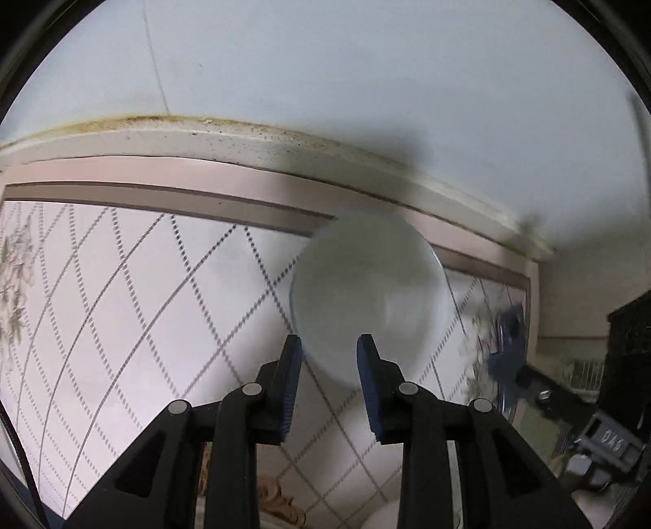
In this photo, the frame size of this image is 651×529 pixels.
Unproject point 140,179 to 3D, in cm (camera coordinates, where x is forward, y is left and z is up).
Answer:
(17.2, 17.6, 9.3)

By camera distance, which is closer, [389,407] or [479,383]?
[389,407]

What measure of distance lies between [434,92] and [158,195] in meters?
0.23

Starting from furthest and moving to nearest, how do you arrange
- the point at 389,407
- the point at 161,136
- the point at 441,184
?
the point at 441,184
the point at 161,136
the point at 389,407

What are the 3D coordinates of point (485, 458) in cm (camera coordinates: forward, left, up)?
(4.3, -4.2, -4.8)

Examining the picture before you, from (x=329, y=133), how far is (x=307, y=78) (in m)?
0.06

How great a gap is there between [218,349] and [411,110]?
23.2 cm

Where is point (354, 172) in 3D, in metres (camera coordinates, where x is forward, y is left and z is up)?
(0.216, -0.025, 0.098)

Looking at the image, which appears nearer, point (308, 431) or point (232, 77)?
point (232, 77)

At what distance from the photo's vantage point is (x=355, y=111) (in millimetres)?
151

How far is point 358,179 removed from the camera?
8.83 inches

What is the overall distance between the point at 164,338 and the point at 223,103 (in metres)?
0.19

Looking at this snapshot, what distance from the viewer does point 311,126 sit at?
6.86 inches

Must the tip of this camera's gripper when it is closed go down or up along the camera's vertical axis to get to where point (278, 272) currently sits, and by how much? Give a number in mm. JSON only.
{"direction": "up", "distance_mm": 40}

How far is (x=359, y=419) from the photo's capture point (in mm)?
209

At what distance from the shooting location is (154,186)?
17.6 cm

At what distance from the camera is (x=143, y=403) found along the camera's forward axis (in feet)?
0.50

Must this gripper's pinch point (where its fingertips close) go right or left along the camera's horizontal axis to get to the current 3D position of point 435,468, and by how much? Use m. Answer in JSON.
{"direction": "right", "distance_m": 0.026}

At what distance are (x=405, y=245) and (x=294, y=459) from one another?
0.21 m

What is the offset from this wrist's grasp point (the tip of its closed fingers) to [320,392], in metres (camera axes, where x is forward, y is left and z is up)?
(0.071, 0.006, -0.064)

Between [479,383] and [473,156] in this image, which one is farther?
[479,383]

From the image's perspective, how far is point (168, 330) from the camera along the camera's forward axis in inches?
6.73

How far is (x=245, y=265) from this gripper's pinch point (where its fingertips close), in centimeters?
10.5

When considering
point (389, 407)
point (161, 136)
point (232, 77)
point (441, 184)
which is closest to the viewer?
point (389, 407)

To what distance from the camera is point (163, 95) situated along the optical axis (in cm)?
12.6

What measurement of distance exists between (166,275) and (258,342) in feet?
0.31

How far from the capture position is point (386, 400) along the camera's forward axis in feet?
0.25
